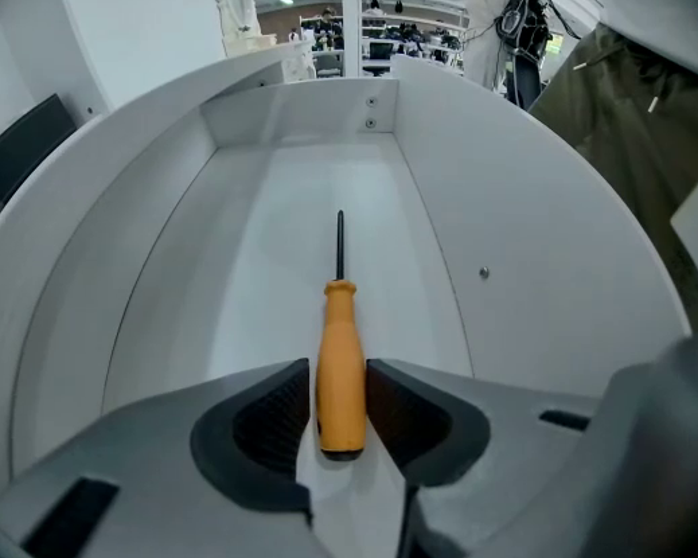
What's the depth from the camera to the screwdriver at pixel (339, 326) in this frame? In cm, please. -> 11.0cm or so.
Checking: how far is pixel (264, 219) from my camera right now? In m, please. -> Somewhere near 0.179m.
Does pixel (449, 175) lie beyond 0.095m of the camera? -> Yes.
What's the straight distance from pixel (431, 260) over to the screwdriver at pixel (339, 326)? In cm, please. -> The distance is about 9.4cm.
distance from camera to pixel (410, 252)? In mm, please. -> It's 161mm away.
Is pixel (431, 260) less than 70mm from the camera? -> No.
